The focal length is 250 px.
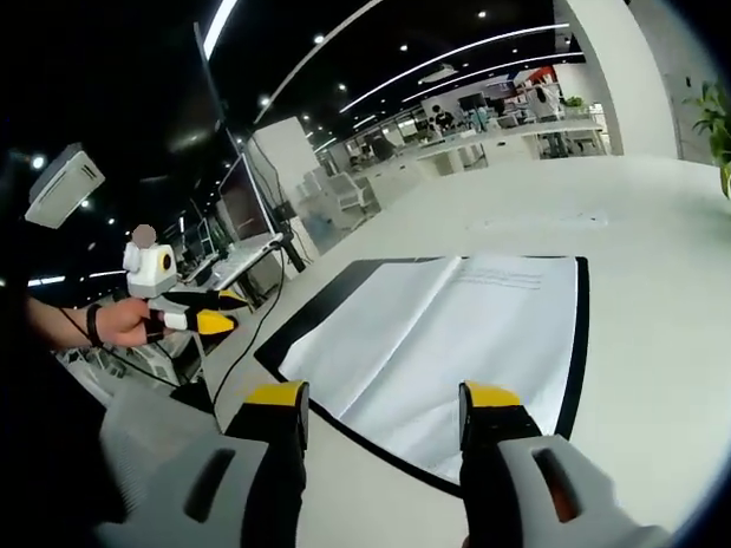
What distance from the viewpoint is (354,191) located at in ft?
10.619

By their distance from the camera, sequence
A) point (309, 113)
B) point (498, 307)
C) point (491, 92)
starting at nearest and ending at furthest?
point (498, 307)
point (491, 92)
point (309, 113)

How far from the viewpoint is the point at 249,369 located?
389mm

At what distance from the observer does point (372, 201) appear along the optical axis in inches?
129.41

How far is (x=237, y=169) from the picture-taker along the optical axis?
579mm

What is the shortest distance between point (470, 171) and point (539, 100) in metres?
3.763

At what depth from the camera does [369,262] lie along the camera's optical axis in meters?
0.553

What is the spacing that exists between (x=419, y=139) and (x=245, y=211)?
4979mm

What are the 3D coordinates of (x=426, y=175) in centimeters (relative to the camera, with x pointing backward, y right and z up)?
(-256.4, 67.2, 110.0)

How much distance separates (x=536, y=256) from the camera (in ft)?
0.997

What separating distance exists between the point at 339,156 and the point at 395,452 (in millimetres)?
5227

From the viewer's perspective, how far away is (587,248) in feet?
0.835

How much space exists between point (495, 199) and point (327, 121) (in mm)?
5050

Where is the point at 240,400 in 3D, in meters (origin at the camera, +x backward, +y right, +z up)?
(-0.321, -0.200, -0.198)

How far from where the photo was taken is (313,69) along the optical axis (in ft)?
10.214

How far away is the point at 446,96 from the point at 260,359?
234.11 inches

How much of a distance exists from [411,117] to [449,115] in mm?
849

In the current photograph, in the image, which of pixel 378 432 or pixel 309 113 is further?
pixel 309 113

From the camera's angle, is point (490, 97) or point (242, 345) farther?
point (490, 97)

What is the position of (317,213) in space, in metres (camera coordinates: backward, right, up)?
(-4.090, -0.823, 1.028)

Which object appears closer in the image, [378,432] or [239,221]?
[378,432]

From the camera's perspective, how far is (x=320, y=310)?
0.462 m

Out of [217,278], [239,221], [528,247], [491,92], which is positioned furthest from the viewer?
[491,92]
